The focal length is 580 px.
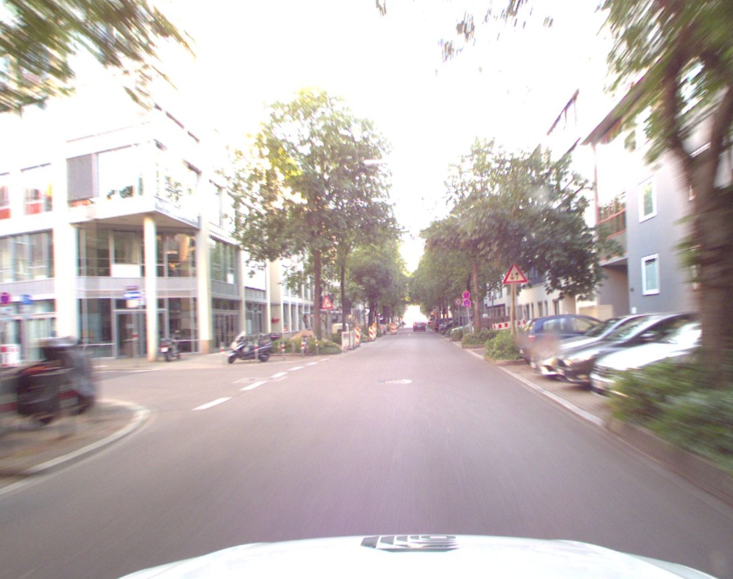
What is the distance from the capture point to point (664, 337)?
32.4 ft

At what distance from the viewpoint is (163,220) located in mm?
28488

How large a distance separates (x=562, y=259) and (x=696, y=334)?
11.5 meters

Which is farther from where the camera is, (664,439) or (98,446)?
(98,446)

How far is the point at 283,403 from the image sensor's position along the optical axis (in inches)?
428

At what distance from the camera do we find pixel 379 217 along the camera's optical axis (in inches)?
1123

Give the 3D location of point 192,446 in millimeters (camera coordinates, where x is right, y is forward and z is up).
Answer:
(-2224, 7545, -2015)

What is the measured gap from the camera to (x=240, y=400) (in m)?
11.8

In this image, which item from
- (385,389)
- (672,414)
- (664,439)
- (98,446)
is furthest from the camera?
(385,389)

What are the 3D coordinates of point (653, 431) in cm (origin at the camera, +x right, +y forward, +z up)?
(315, 609, -154)

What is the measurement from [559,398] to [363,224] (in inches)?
708

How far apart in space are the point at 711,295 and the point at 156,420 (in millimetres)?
8389

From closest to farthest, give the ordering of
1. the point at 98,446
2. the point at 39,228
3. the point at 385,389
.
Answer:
the point at 98,446
the point at 385,389
the point at 39,228

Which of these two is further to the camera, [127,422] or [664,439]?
[127,422]

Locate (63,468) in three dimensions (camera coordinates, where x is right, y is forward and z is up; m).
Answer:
(-3.45, 6.78, -2.04)

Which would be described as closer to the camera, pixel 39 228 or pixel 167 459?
pixel 167 459

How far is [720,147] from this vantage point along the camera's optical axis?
6081 millimetres

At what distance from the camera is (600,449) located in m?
6.50

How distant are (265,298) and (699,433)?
39.9m

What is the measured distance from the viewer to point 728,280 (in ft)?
20.0

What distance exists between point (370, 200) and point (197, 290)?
34.9ft

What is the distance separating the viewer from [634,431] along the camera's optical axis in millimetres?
6608

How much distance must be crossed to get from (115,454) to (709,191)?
7655 millimetres
